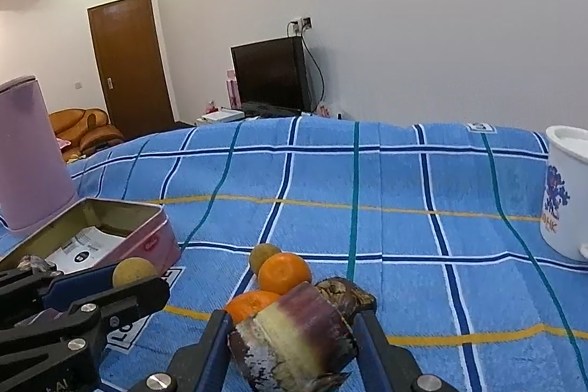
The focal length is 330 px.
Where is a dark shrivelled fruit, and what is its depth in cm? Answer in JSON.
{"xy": [291, 352], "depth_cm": 9.6}
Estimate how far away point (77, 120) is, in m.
3.107
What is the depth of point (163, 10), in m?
3.202
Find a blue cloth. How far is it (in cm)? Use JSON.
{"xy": [461, 289], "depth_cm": 20.3}
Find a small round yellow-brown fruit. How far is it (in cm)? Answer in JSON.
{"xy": [131, 270], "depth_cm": 15.4}
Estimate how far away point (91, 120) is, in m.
3.118
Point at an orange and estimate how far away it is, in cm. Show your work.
Pixel: (282, 272)
Edges: (258, 283), (305, 262)
Apparent size = sqrt((305 - 258)**2 + (283 - 262)**2) = 51 px
True size ~ 3.3 cm
Distance from the camera = focal length * true size / apparent size = 330 * 3.3 / 51 = 21.4 cm
